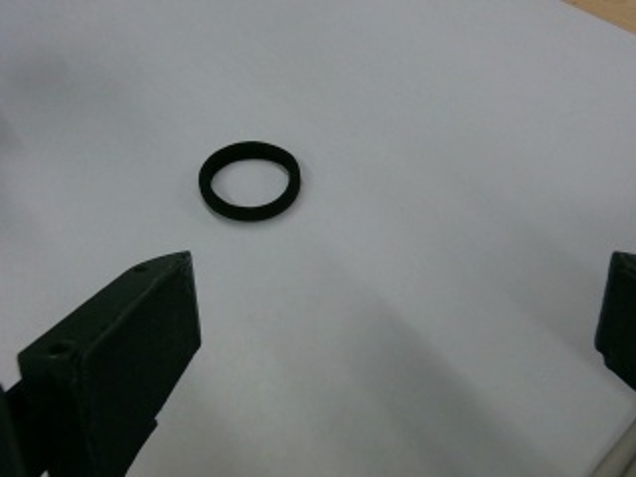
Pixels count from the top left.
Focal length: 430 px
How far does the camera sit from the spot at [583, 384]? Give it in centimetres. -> 14.5 cm.
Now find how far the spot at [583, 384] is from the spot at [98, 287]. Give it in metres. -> 0.187 m.
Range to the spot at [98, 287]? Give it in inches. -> 7.0 in.
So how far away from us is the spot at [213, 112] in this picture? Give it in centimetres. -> 23.4 cm.
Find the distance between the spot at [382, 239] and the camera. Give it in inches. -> 7.2 in.
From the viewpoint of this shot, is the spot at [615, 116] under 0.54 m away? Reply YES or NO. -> YES.
